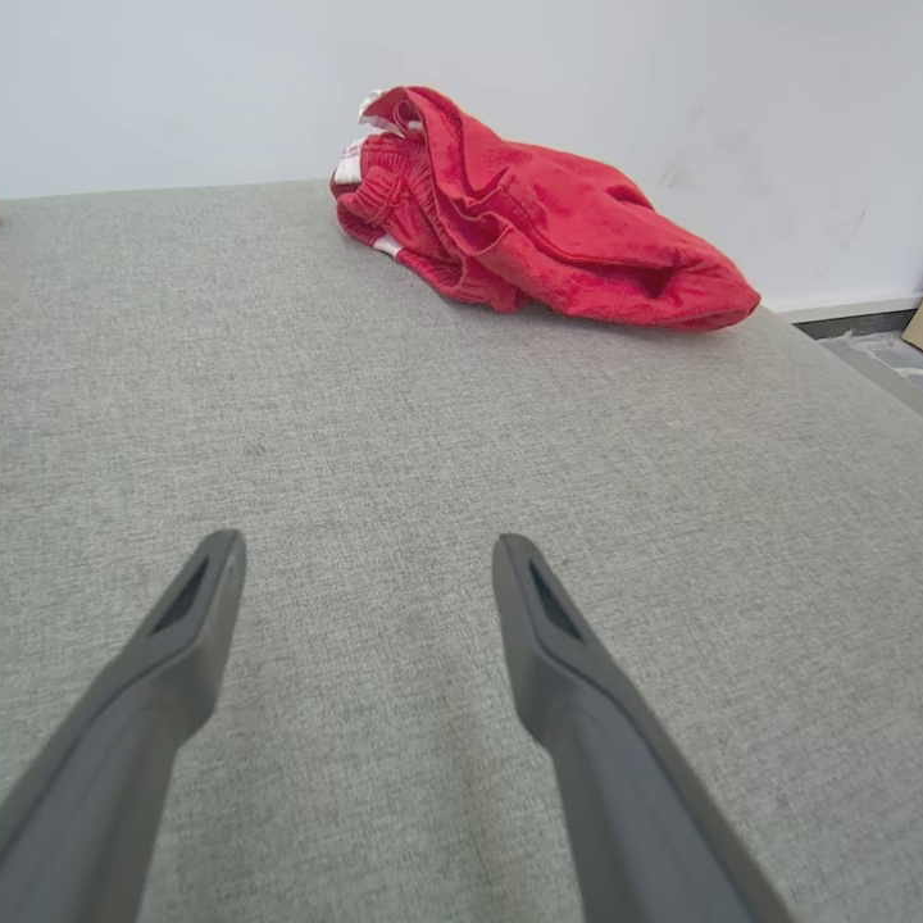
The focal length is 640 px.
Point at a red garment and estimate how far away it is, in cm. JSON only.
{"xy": [512, 219], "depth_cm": 24.8}
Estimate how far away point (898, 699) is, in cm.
16.5
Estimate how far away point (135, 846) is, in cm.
6.8
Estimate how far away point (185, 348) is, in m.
0.234
